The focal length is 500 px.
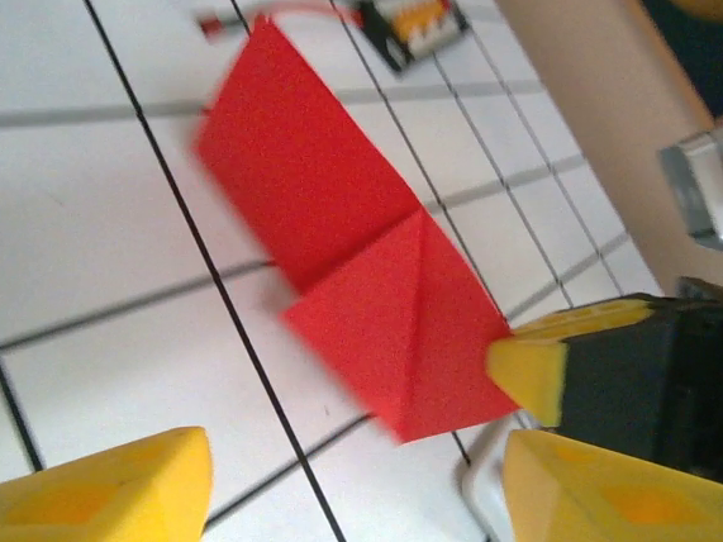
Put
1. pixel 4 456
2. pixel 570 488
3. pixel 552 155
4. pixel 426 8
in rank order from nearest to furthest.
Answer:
pixel 570 488 → pixel 4 456 → pixel 426 8 → pixel 552 155

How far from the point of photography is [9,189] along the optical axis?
0.695ft

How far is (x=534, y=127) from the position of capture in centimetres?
54.3

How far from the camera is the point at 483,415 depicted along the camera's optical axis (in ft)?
0.748

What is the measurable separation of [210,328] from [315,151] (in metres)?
0.099

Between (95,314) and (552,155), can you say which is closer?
(95,314)

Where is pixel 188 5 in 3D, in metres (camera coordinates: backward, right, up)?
(-0.313, -0.110, 0.169)

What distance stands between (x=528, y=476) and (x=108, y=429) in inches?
7.01

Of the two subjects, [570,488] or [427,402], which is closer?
[570,488]

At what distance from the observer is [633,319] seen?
18.0 centimetres

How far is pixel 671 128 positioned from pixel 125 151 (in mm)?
587

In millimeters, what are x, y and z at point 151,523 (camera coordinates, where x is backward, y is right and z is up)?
(-67, -29, -35)

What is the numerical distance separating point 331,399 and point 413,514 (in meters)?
0.077

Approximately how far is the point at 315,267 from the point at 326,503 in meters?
0.116

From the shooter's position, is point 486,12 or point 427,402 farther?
point 486,12

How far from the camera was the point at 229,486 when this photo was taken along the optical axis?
8.64 inches

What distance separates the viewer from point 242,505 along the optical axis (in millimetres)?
220

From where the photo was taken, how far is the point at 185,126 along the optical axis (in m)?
0.278

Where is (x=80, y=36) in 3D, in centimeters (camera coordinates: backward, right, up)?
(-26.0, -15.0, 12.5)

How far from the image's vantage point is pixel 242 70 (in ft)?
0.738

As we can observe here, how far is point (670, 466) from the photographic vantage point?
175 millimetres

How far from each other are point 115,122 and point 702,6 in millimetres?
604

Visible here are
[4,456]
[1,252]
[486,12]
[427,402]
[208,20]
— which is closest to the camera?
[4,456]
